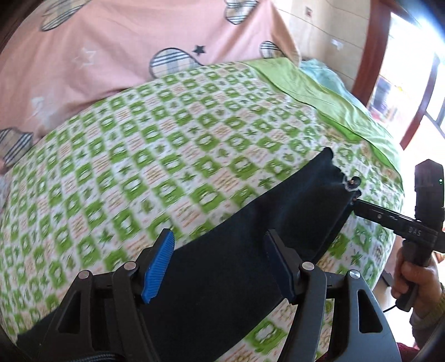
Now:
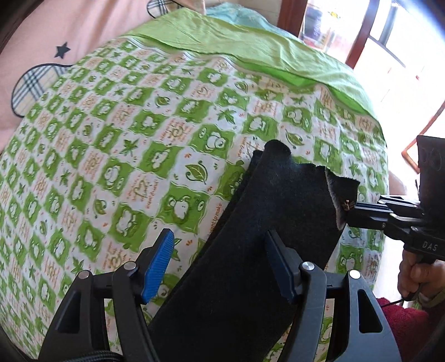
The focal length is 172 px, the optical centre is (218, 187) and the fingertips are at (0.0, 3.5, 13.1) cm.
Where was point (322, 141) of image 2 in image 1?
[356, 169]
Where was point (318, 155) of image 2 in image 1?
[351, 174]
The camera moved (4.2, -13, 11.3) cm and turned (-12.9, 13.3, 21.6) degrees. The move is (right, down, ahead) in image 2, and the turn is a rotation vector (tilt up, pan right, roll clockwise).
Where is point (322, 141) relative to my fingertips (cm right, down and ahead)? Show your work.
Match in image 1: (356, 169)
Lens distortion: too large to triangulate
Depth by eye ~ 18.5 cm
Right of the camera ~ 13.3 cm
Down from the camera ~ -5.9 cm
Offset = (right, down, depth) - fingertips = (13.3, -5.9, 18.5) - (0.0, 3.5, 13.1) = (13.3, -9.4, 5.4) cm
Between the fingers? no
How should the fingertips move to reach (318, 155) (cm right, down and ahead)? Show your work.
Match in image 1: (351, 174)
Lens distortion: too large to triangulate
Depth by eye ~ 17.7 cm
Right of the camera ~ 11.8 cm
Down from the camera ~ -3.8 cm
Offset = (right, down, depth) - fingertips = (11.8, -3.8, 17.7) - (0.0, 3.5, 13.1) = (11.8, -7.3, 4.6) cm
Between the fingers? no
